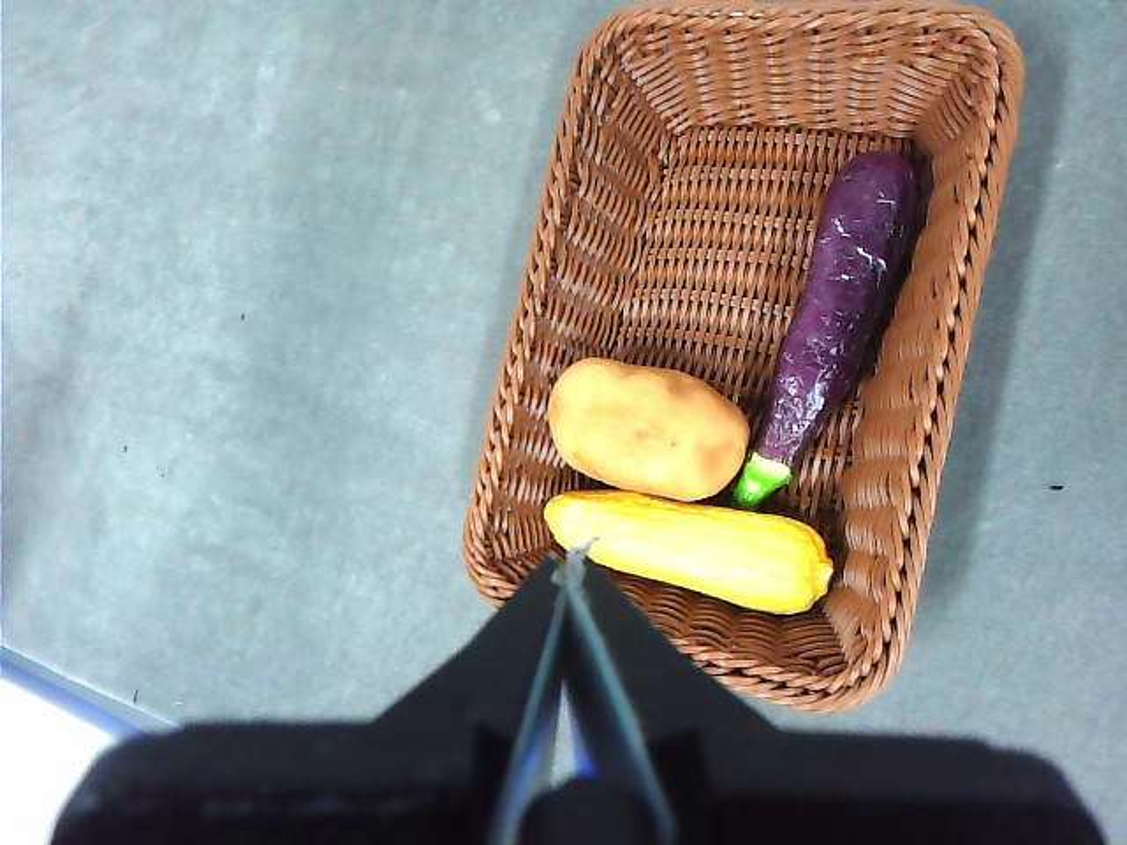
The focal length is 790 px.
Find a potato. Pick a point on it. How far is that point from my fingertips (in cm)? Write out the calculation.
Where the fingertips would meet: pixel (576, 573), depth ≈ 13.4 cm
Potato: pixel (647, 428), depth ≈ 33.8 cm
Forward = object depth - fingertip depth = 33.8 - 13.4 = 20.4 cm
Right of the fingertips ≈ 3.0 cm
Down from the fingertips ≈ -2.2 cm
Straight-line distance = √(forward² + right² + down²) = √(20.4² + 3.0² + (-2.2)²) = 20.7 cm
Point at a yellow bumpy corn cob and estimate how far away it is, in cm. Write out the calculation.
Position in the image: (691, 548)
Opposite edges: (545, 515), (829, 576)
Apparent size = √((829 - 545)² + (576 - 515)²) = 290 px
Actual size ≈ 13.0 cm
Depth = focal length × actual size / apparent size = 790 × 13.0 / 290 = 35.4 cm
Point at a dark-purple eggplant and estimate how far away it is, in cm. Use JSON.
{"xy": [840, 321], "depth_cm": 34.0}
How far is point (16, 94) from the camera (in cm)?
60.6
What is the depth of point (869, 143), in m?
0.382
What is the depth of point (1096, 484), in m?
0.344
